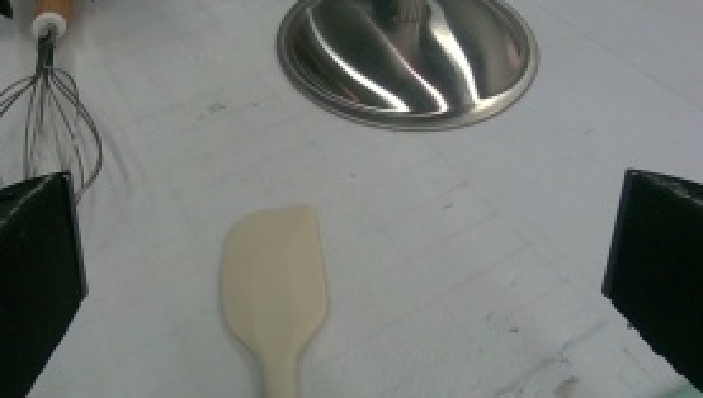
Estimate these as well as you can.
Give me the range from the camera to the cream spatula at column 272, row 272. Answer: Somewhere near 224 mm.
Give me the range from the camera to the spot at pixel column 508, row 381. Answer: Somewhere near 204 mm.
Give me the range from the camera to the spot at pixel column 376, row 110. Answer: Somewhere near 279 mm.
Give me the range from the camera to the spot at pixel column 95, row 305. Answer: Somewhere near 210 mm.
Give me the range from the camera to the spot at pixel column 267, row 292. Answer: Somewhere near 218 mm.
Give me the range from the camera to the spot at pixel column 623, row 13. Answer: Somewhere near 346 mm.
